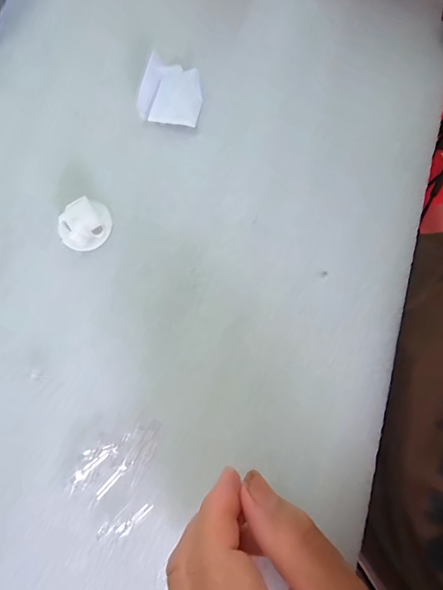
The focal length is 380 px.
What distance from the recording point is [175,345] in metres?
0.23

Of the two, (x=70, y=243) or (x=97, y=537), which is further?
(x=70, y=243)

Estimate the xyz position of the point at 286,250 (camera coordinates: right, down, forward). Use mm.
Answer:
(40, -27, 233)

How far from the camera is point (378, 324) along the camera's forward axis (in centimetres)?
22.3

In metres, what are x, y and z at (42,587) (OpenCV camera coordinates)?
(-0.094, 0.153, 0.200)

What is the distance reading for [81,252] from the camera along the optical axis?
23.5cm

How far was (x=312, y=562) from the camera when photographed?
0.14 meters

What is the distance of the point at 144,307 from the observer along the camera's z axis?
23.1 centimetres

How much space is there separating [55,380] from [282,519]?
14.2 cm

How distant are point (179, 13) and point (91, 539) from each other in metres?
0.32

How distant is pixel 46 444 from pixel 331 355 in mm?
170

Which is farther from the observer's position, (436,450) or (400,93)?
(400,93)

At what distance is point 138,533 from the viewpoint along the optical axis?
202mm

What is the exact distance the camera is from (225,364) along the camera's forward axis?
0.23 meters

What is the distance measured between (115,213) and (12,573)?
206mm

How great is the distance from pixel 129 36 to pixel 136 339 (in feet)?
0.67

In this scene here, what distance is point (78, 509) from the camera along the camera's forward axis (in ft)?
0.68

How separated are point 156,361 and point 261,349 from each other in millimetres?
63

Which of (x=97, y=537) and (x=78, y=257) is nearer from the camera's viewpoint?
(x=97, y=537)

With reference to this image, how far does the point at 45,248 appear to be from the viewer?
0.23 metres

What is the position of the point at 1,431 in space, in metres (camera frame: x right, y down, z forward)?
(-0.124, 0.077, 0.214)
